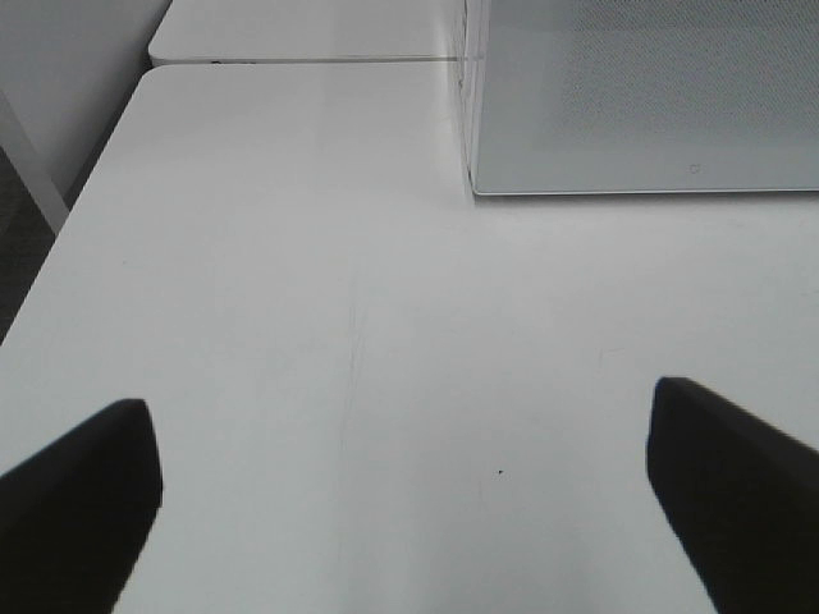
The white microwave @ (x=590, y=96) — how far ahead of the fingertips along the approach axis?
Answer: about 37.1 cm
Figure out if the end effector must move up or down in its own image frame to point at the white microwave.
Answer: up
The white microwave sideways from the fingers: how far?
Answer: 13.8 cm right
